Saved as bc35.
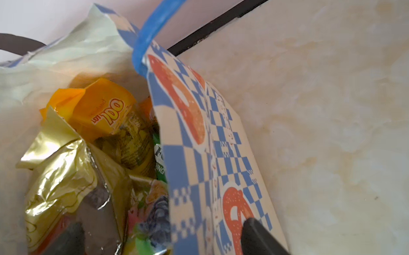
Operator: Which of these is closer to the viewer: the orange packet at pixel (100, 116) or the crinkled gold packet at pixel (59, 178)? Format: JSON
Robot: {"result": "crinkled gold packet"}
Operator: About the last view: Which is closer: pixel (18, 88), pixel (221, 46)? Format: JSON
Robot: {"result": "pixel (18, 88)"}
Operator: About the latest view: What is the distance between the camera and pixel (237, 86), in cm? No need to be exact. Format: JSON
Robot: {"result_cm": 33}
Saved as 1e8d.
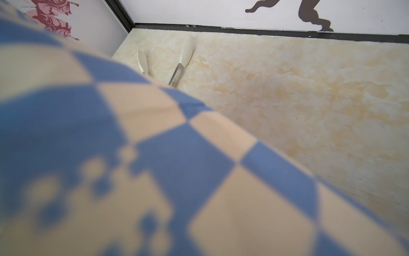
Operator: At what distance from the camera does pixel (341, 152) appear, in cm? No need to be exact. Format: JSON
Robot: {"result_cm": 22}
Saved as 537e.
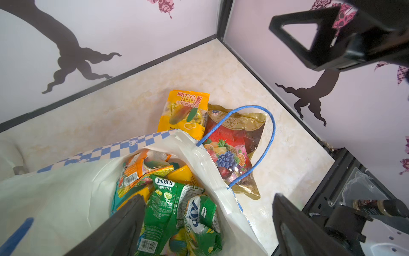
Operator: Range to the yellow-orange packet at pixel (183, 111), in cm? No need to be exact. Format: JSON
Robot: {"result_cm": 44}
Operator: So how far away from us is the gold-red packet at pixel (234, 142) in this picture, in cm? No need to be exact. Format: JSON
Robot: {"result_cm": 43}
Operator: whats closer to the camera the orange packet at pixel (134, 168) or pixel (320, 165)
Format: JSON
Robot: {"result": "orange packet at pixel (134, 168)"}
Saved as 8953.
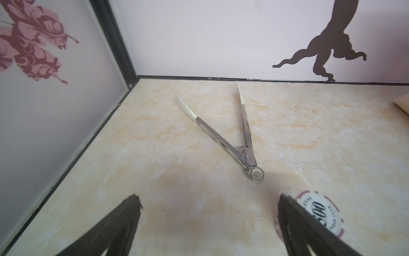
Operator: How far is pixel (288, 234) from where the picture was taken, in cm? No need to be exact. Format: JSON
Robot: {"result_cm": 8}
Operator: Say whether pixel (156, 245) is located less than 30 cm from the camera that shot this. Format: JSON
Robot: {"result": true}
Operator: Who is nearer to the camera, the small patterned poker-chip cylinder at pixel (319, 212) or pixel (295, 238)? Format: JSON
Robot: {"result": "pixel (295, 238)"}
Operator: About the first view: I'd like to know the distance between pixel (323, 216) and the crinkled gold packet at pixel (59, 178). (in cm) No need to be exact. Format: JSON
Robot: {"result_cm": 25}
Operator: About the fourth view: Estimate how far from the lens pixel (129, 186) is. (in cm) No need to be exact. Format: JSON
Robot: {"result_cm": 22}
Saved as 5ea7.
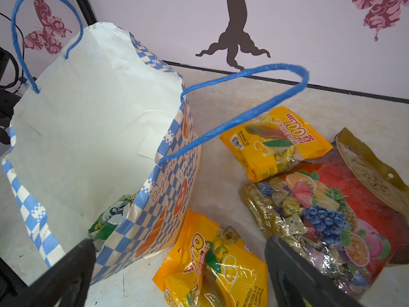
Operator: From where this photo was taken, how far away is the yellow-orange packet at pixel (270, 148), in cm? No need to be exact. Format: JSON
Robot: {"result_cm": 37}
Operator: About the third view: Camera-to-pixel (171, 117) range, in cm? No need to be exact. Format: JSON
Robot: {"result_cm": 42}
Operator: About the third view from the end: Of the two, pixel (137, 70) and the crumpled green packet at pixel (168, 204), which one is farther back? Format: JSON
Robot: {"result": "pixel (137, 70)"}
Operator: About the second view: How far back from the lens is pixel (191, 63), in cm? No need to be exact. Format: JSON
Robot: {"result_cm": 38}
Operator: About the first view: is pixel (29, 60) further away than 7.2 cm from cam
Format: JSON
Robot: {"result": true}
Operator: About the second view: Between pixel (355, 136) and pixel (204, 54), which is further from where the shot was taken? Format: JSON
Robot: {"result": "pixel (204, 54)"}
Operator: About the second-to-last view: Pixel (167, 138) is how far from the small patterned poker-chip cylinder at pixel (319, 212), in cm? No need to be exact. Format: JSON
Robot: {"result_cm": 24}
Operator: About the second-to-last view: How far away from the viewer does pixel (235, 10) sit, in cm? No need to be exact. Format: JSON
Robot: {"result_cm": 36}
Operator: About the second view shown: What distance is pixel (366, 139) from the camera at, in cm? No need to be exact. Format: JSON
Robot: {"result_cm": 22}
